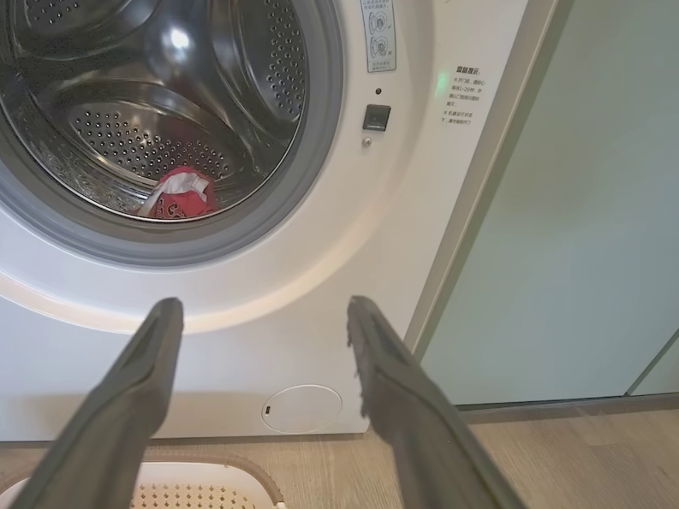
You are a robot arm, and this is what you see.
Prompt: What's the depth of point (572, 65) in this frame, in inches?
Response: 15.6

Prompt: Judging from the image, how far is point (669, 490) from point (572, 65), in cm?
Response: 71.0

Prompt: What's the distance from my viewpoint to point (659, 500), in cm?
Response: 69.6

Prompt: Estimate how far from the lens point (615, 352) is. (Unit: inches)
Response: 26.8

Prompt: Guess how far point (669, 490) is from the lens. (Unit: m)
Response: 0.717

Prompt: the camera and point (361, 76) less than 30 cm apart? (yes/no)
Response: No.

